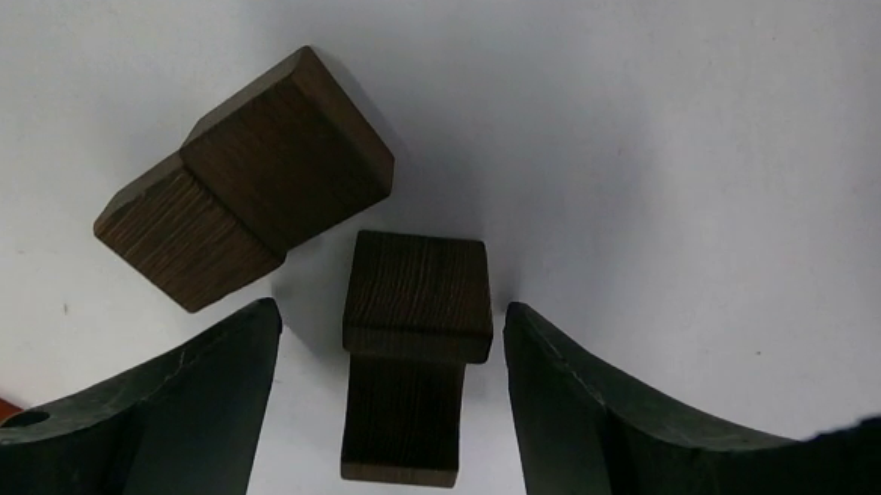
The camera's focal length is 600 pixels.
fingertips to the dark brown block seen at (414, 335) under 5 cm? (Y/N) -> Y
